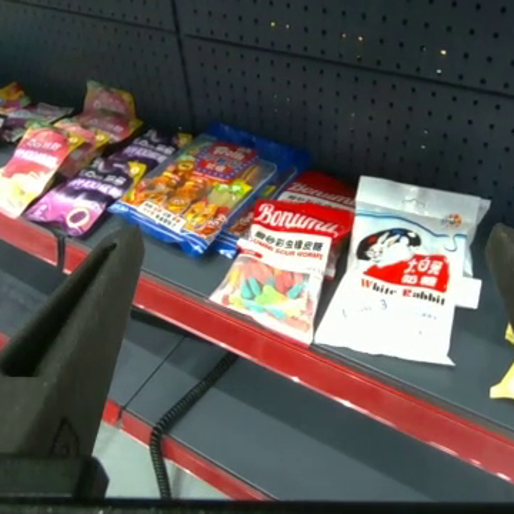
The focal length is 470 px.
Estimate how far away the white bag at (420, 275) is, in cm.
49.0
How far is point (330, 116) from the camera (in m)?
0.64
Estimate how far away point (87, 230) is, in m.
0.62
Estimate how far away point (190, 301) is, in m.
0.54
